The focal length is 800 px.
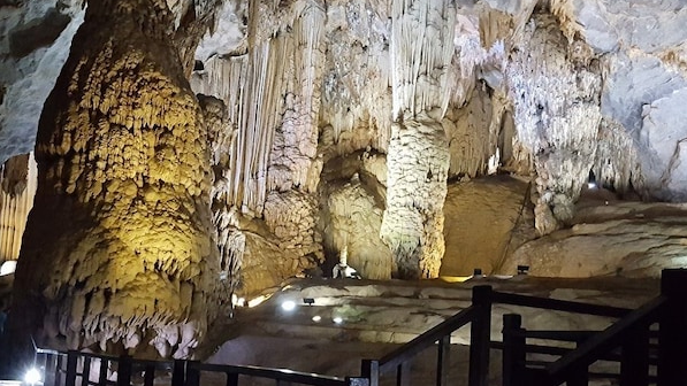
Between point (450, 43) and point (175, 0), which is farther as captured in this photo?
point (450, 43)

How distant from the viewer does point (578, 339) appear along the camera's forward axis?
14.2 feet

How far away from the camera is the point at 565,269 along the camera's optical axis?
868 inches

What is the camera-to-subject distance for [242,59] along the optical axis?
2243 centimetres

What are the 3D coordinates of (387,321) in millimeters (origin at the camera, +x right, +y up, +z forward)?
(821, -2437, 15222)

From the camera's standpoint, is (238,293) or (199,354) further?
(238,293)

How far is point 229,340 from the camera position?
48.0 feet

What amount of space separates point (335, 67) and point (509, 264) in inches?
334

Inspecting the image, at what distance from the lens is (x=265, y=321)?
52.4ft

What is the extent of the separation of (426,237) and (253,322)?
26.2 feet

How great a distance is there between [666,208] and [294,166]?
10701 millimetres

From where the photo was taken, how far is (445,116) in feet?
90.5

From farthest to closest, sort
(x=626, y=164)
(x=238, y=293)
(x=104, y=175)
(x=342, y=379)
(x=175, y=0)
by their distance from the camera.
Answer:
(x=626, y=164)
(x=238, y=293)
(x=175, y=0)
(x=104, y=175)
(x=342, y=379)

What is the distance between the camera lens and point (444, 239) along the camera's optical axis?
27.8 metres

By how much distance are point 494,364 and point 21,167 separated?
19.9m

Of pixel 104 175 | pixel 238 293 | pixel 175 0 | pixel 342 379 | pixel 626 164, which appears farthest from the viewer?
pixel 626 164

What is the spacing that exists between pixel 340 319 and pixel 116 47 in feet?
21.6

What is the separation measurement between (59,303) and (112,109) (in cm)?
336

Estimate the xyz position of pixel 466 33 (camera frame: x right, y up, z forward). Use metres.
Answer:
(3.66, 4.77, 24.66)

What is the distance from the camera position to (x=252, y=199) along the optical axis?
2391cm

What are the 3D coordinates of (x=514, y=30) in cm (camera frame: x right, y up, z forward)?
(461, 439, 2233)

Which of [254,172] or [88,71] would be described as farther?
[254,172]

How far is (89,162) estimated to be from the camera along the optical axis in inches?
511
